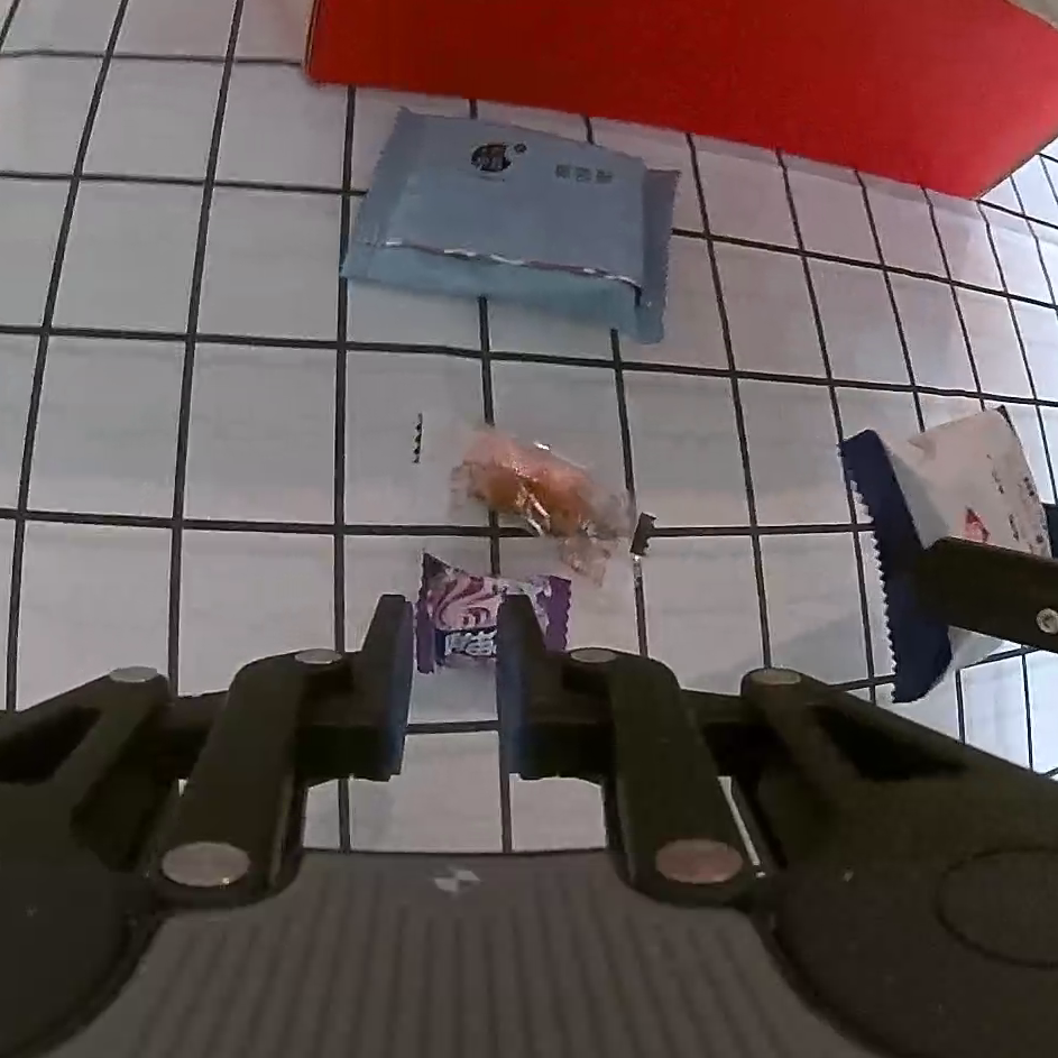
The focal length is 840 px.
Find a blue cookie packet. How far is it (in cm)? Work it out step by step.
Pixel: (471, 207)
Edge pixels: (371, 189), (667, 253)
Apparent span = √((667 - 371)² + (253 - 189)²) = 303 px
Real span ≈ 8.2 cm
Depth = focal length × real span / apparent span = 840 × 8.2 / 303 = 22.7 cm
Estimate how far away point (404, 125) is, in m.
0.23
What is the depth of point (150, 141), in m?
0.22
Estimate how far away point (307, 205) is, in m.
0.22
